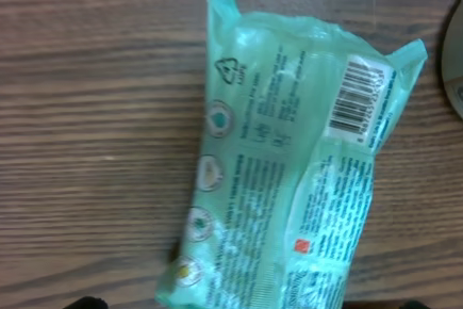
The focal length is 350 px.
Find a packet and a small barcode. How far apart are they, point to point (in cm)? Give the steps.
Packet: at (310, 92), depth ≈ 12.1 cm
Small barcode: at (364, 78), depth ≈ 12.2 cm
Offset across the image ≈ 2.0 cm
Depth offset = 12.2 - 12.1 = 0.1 cm
Total distance = √(offset across the image² + depth offset²) = √(2.0² + 0.1²) = 2.0 cm
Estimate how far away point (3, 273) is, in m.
0.164
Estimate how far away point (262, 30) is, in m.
0.121
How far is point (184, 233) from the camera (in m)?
0.128
